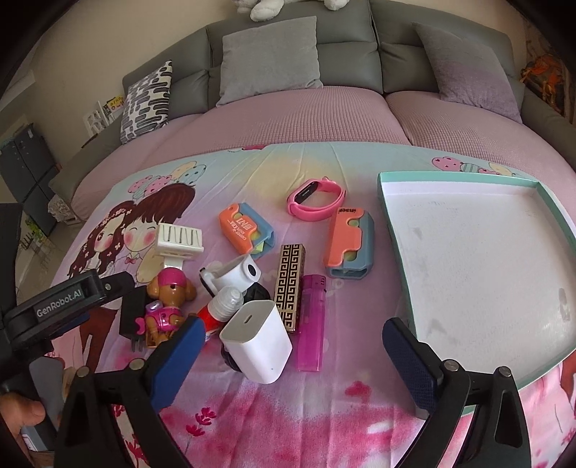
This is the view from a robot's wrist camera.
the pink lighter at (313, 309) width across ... 1.9 cm
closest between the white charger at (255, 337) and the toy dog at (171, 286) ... the white charger
